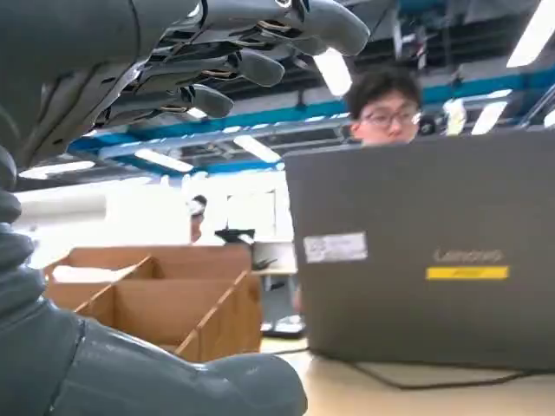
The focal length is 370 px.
[request] What's the 3D distance the point at (402, 230) to the box at (171, 299)?
[reply] around 8.7 inches
[request] The box at (171, 299): less than 7 inches from camera? Answer yes or no.
[reply] no
[request] How much distance separates the camera from the point at (402, 230)?
[reply] around 14.1 inches
[request] Relative to the point at (127, 315), how far back does the point at (349, 251) sit?
[reply] around 3.8 inches
